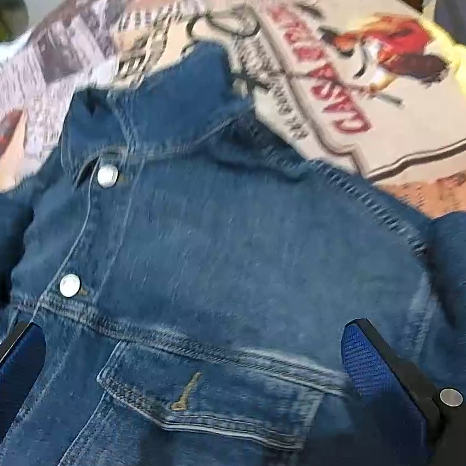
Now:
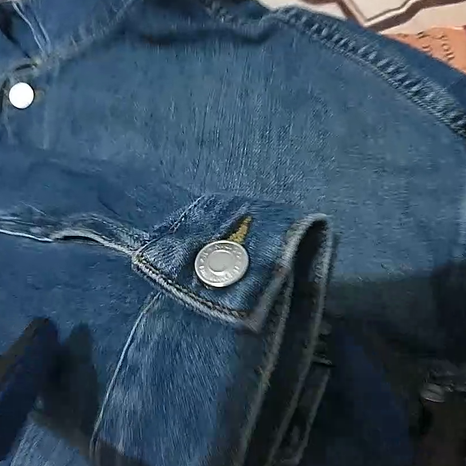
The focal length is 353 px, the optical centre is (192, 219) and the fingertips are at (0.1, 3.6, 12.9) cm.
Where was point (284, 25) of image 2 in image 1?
[314, 173]
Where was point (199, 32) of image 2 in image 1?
[255, 166]
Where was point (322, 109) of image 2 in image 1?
[330, 234]
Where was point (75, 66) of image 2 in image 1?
[158, 167]
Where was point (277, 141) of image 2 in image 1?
[299, 252]
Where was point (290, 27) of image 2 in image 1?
[318, 175]
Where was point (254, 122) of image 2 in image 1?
[285, 237]
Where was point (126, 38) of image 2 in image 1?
[201, 157]
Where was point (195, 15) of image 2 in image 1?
[254, 152]
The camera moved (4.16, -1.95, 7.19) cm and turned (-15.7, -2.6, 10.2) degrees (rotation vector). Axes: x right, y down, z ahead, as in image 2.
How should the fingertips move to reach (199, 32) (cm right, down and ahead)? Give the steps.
Match in image 1: (255, 166)
Lens distortion: large, but it mostly cancels out here
With the camera's turn undone = (255, 166) rotated by (15.7, 2.6, -10.2) degrees = (257, 46)
Disparity in x = 257 − 199 = 58 px
Pixels from centre = 257 − 192 = 65 px
Depth = (focal length × move right − pixels from centre × move ahead) ÷ disparity = (353 × 4.16 − 65 × 7.19) ÷ 58 = (1468.48 − 467.35) ÷ 58 = 1001.13 ÷ 58 = 17.3 cm
Right of the camera ≈ 0.4 cm
Down from the camera ≈ -10.2 cm
From the fingertips = (right, down, depth) − fingertips = (0.4, -10.2, 17.3) − (0.1, 3.6, 12.9) = (0.3, -13.8, 4.4) cm
Would the fingertips close on that exact spot? no
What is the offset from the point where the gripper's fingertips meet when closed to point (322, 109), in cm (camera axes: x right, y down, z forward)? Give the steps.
Match in image 1: (330, 234)
Lens distortion: large, but it mostly cancels out here
With the camera's turn undone = (330, 234) rotated by (15.7, 2.6, -10.2) degrees = (346, 108)
Disparity in x = 346 − 322 = 24 px
Pixels from centre = 346 − 192 = 154 px
Depth = (focal length × move right − pixels from centre × move ahead) ÷ disparity = (353 × 4.16 − 154 × 7.19) ÷ 24 = (1468.48 − 1107.26) ÷ 24 = 361.22 ÷ 24 = 15.1 cm
Right of the camera ≈ 6.0 cm
Down from the camera ≈ -5.1 cm
From the fingertips = (right, down, depth) − fingertips = (6.0, -5.1, 15.1) − (0.1, 3.6, 12.9) = (5.9, -8.7, 2.2) cm
Would the fingertips close on that exact spot? no
